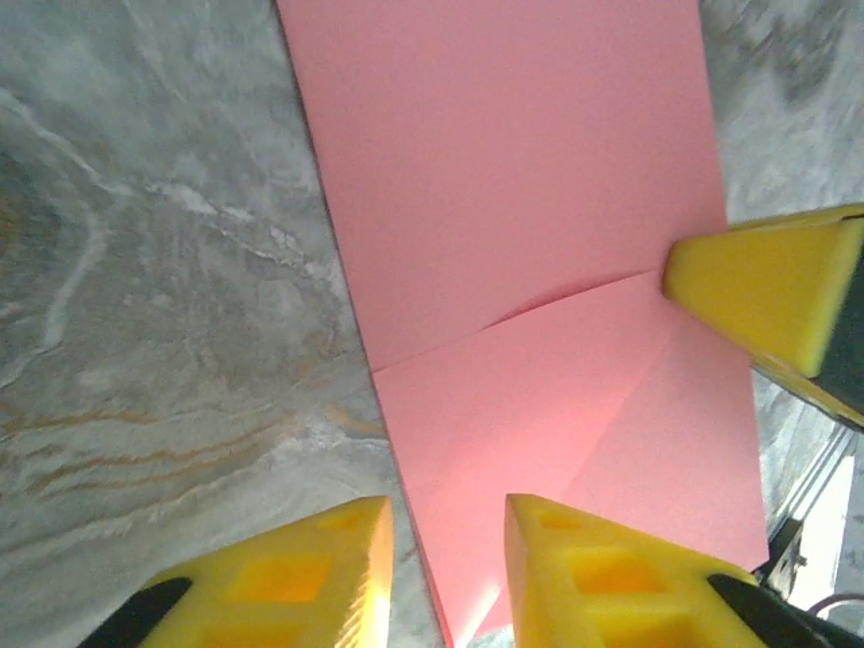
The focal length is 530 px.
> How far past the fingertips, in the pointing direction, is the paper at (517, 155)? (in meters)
About 0.059 meters along the axis.
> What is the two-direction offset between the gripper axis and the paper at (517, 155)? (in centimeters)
Move 1.6 centimeters right and 5.4 centimeters up.
